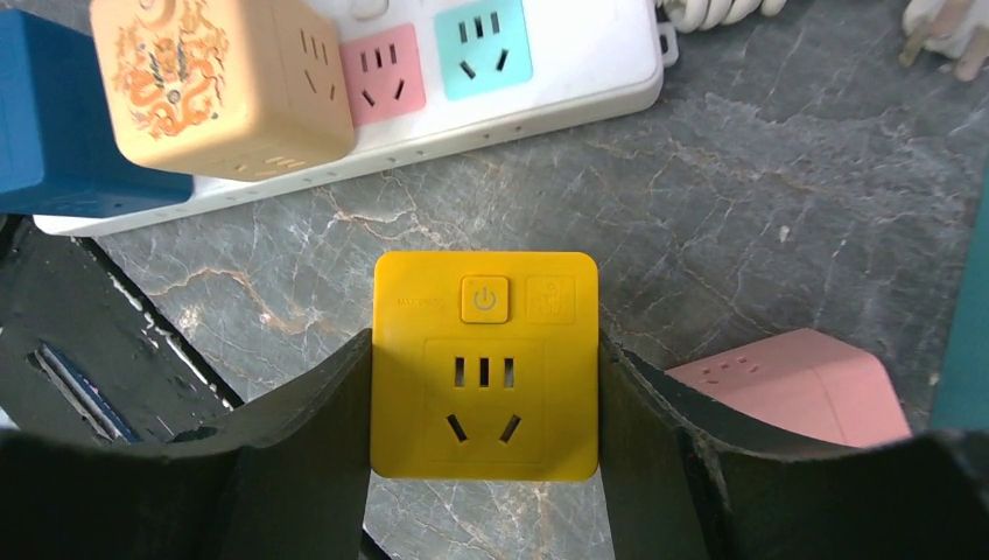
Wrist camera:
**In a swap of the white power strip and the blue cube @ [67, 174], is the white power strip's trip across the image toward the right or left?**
left

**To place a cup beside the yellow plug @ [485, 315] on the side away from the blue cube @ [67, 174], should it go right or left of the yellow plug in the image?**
right

